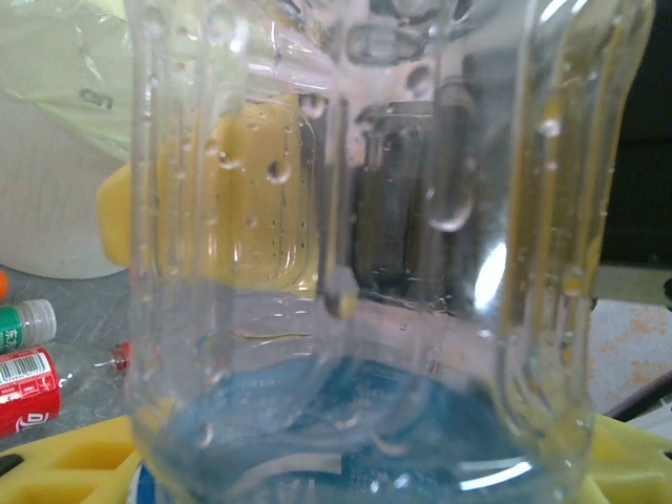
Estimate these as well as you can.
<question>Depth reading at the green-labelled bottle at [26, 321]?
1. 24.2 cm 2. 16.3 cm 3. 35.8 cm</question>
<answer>3. 35.8 cm</answer>
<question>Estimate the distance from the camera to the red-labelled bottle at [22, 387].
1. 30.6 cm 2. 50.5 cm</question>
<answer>1. 30.6 cm</answer>
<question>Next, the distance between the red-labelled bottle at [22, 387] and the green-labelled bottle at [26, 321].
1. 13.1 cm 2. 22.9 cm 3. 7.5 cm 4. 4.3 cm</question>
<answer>3. 7.5 cm</answer>
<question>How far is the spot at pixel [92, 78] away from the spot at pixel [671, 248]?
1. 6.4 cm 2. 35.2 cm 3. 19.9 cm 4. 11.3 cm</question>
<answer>2. 35.2 cm</answer>
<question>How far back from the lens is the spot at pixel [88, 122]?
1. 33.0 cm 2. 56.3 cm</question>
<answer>1. 33.0 cm</answer>
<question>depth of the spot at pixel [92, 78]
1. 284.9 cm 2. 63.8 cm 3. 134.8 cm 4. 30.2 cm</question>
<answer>4. 30.2 cm</answer>
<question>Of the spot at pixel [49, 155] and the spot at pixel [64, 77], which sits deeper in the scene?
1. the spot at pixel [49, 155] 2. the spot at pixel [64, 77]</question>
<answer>1. the spot at pixel [49, 155]</answer>
